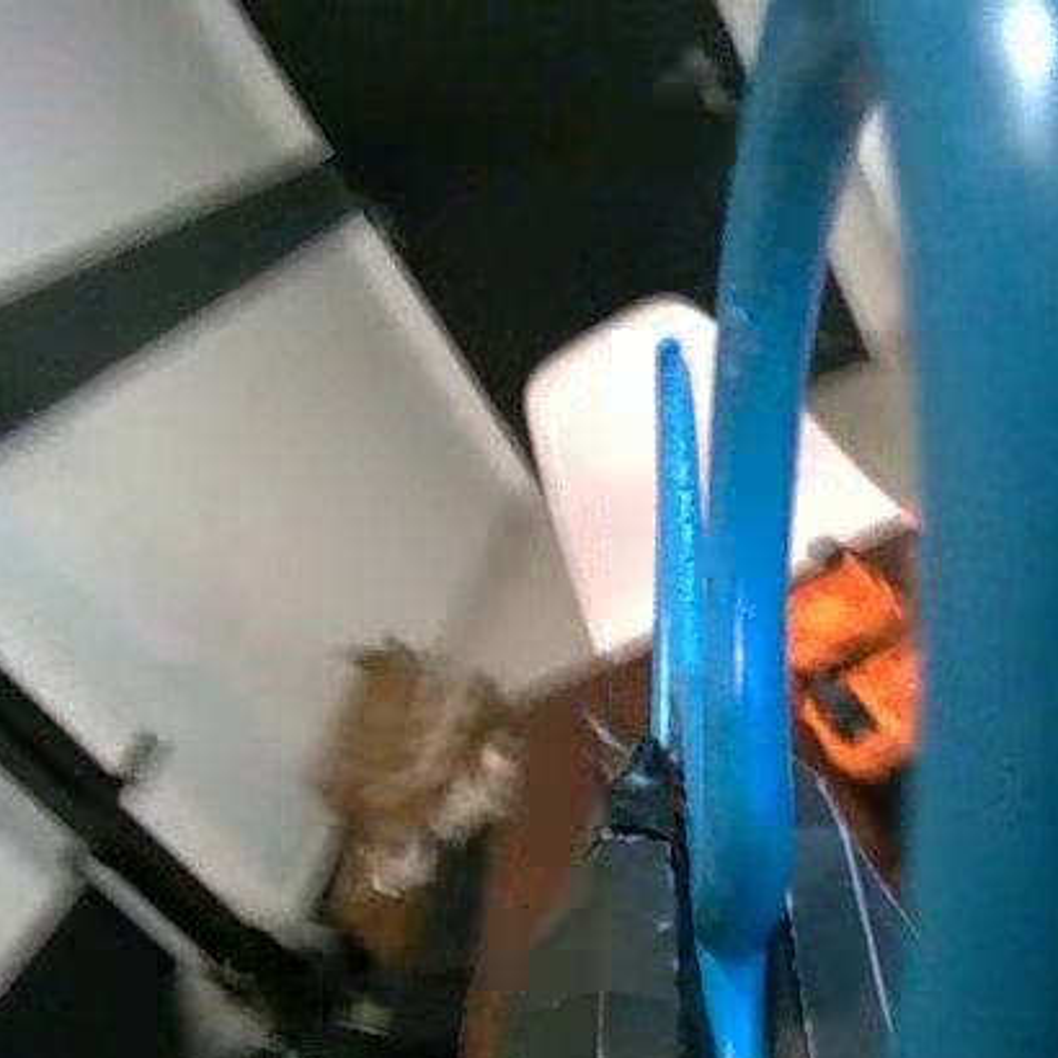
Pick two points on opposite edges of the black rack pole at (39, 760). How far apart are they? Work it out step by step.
Real span ≈ 8.2 cm
Edge pixels: (19, 783), (66, 731)
Span in pixels = √((66 - 19)² + (783 - 731)²) = 70 px
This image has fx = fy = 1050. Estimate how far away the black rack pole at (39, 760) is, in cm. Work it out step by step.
Distance = focal length × real span / span in pixels = 1050 × 8.2 / 70 = 123.0 cm
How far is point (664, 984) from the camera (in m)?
0.07
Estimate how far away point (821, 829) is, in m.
0.08
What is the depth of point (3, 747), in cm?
122.7
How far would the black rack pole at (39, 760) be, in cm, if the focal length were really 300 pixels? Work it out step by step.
Distance = focal length × real span / span in pixels = 300 × 8.2 / 70 = 35.1 cm
